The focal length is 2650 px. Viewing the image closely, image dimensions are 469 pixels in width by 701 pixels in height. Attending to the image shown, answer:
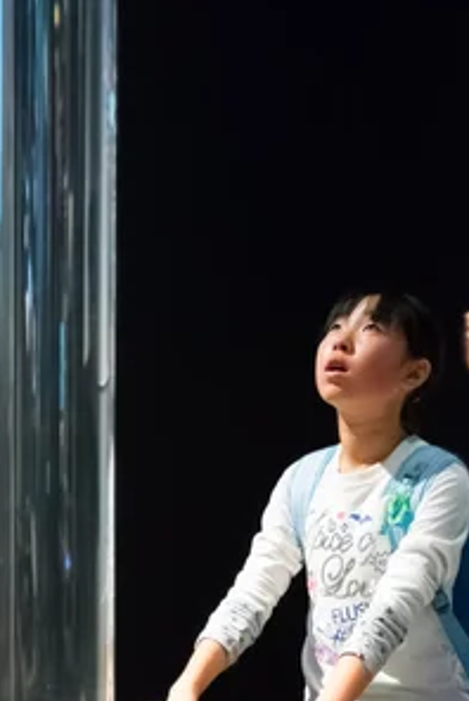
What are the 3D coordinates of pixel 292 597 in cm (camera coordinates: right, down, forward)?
(14, 62, 657)

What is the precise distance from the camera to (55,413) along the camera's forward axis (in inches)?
93.8

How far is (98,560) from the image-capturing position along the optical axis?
94.9 inches

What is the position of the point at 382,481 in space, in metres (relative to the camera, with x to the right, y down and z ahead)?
(0.20, 0.17, 3.51)

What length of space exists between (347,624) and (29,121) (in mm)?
1281

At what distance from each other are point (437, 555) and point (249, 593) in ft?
0.93

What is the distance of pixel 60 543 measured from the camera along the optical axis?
7.83ft

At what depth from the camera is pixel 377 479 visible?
352 centimetres

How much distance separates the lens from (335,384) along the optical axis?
11.6ft

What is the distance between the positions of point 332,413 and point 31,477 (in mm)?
4213

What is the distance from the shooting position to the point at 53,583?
7.82ft

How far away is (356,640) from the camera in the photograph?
3314mm

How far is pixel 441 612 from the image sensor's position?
3.52 m

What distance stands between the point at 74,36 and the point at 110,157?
0.39 ft

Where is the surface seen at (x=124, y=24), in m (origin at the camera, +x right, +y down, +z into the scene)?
(-0.26, -0.76, 6.26)

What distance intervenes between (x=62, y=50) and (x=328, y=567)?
1.27 metres

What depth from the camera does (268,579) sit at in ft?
11.7
